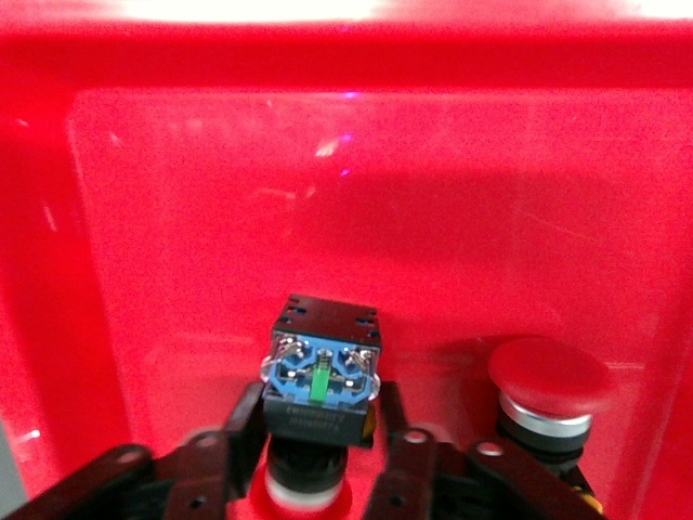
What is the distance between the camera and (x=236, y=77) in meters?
0.123

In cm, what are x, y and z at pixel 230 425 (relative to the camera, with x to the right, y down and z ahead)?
(-3.7, 4.9, 12.9)

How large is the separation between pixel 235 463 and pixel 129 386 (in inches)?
2.84

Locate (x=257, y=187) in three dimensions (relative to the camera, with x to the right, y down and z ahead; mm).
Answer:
(-31, -25, 138)

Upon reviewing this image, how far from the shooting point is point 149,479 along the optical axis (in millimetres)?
108

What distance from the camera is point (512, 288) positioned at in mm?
149

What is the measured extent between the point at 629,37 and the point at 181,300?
15.7 centimetres

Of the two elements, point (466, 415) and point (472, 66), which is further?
point (466, 415)

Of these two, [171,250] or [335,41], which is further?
[171,250]

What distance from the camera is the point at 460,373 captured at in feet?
0.529

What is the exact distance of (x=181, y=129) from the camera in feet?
0.434

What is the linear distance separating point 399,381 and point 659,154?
0.384ft

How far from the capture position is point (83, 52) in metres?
0.111

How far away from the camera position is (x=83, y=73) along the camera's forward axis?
0.119m

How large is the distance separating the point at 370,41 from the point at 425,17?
0.015 metres

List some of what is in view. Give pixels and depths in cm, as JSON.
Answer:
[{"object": "red button", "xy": [322, 395], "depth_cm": 13.4}]

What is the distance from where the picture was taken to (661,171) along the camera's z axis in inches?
5.23

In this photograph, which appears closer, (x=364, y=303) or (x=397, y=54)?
(x=397, y=54)
